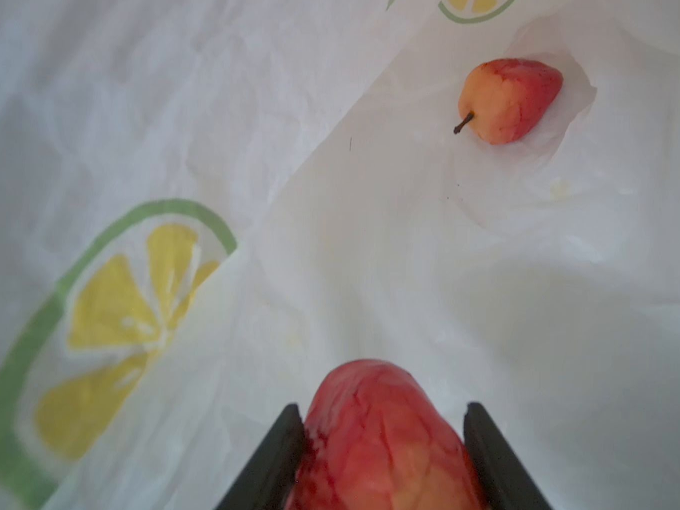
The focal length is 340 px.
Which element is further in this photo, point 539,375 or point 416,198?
point 416,198

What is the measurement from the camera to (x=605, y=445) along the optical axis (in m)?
0.15

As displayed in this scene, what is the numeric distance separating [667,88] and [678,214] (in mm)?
81

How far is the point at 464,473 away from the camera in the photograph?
75 millimetres

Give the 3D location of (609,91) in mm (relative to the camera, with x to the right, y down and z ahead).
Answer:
(178, -101, 195)

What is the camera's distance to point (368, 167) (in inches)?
11.44

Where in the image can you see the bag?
(112,111)

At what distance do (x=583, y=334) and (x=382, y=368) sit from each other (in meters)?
0.14

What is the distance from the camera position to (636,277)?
0.16 m

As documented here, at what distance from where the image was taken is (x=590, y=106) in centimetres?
19.9

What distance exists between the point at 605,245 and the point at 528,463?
11.5cm

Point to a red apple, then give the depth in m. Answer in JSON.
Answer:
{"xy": [388, 458], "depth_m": 0.075}

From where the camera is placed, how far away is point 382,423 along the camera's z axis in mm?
80

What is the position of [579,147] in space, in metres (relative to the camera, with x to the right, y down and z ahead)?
(0.155, -0.065, 0.195)

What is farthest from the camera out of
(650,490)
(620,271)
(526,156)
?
(526,156)

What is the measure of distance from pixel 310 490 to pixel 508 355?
5.72 inches

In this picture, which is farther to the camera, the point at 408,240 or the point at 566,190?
the point at 408,240

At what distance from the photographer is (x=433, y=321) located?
0.21m

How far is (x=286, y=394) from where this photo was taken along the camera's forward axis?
0.26 metres
